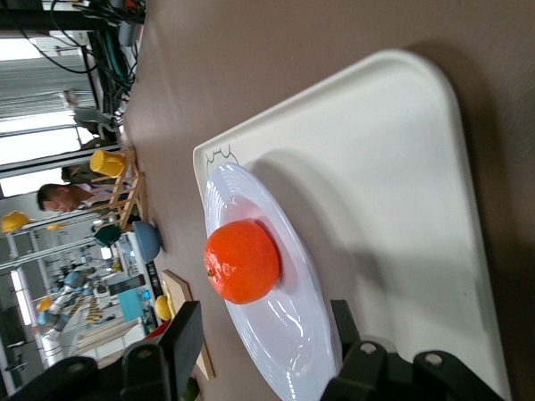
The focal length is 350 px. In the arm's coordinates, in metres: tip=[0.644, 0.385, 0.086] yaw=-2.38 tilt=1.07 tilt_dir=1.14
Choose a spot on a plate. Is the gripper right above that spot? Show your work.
Plate: pixel (290, 340)
Where the gripper would land: (385, 259)
Offset right in the picture ≈ -0.085 m
Offset up in the picture ≈ -0.144 m
Picture right, in the arm's axes = (cos(yaw), sin(yaw)) = (cos(-2.38), sin(-2.38)) = (-0.724, -0.690)
Picture up, in the arm's axes = (-sin(yaw), cos(yaw)) = (0.690, -0.724)
Move = offset right × picture right + offset up × picture up = -0.085 × (-0.724, -0.690) + (-0.144) × (0.690, -0.724) = (-0.038, 0.163) m
Target = tip + move = (0.644, 0.385) + (-0.038, 0.163) = (0.606, 0.548) m
Distance to move = √((-0.038)² + 0.163²) = 0.167 m
Lined up (within 0.02 m)? 0.167 ≥ 0.02, so no
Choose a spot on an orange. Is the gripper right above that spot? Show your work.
Orange: pixel (241, 254)
Where the gripper would land: (385, 259)
Offset right in the picture ≈ -0.115 m
Offset up in the picture ≈ -0.051 m
Picture right, in the arm's axes = (cos(yaw), sin(yaw)) = (cos(-2.38), sin(-2.38)) = (-0.724, -0.690)
Picture up, in the arm's axes = (-sin(yaw), cos(yaw)) = (0.690, -0.724)
Move = offset right × picture right + offset up × picture up = -0.115 × (-0.724, -0.690) + (-0.051) × (0.690, -0.724) = (0.048, 0.116) m
Target = tip + move = (0.644, 0.385) + (0.048, 0.116) = (0.692, 0.501) m
Distance to move = √(0.048² + 0.116²) = 0.126 m
Lined up (within 0.02 m)? 0.126 ≥ 0.02, so no
